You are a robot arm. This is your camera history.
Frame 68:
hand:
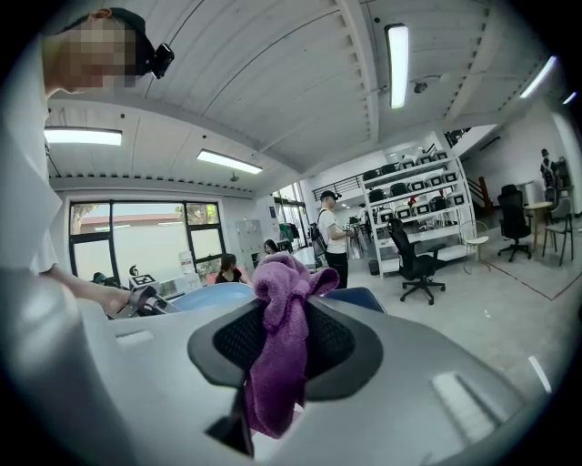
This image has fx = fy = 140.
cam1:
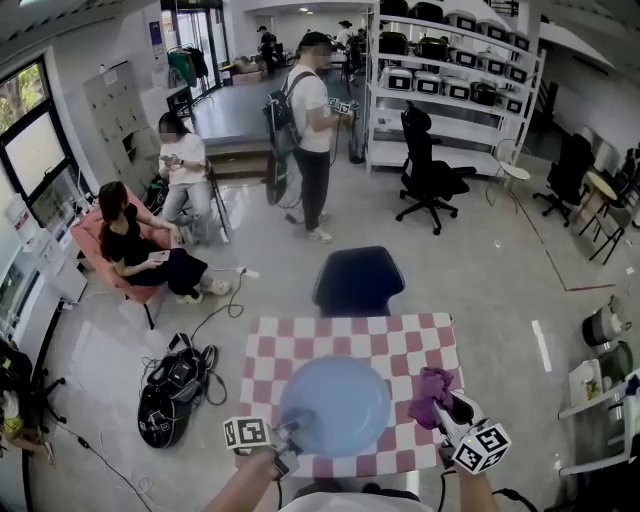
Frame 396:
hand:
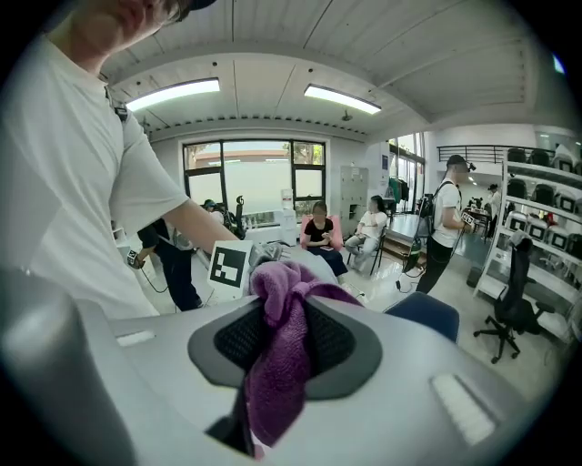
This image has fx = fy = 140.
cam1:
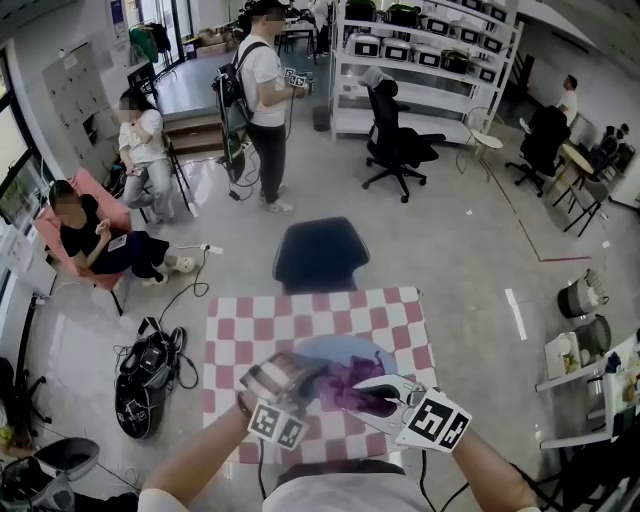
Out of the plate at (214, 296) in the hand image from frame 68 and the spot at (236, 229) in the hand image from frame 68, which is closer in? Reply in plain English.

The plate at (214, 296) in the hand image from frame 68.

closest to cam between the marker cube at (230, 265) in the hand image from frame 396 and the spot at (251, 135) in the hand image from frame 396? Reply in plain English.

The marker cube at (230, 265) in the hand image from frame 396 is closer to the camera.

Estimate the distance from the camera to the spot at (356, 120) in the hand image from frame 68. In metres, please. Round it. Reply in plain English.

Estimated at 2.0 meters.

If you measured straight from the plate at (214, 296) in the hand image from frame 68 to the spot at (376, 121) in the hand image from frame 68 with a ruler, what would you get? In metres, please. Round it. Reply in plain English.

3.1 meters

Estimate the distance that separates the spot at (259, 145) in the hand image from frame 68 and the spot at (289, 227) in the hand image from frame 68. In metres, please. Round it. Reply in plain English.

approx 3.7 meters

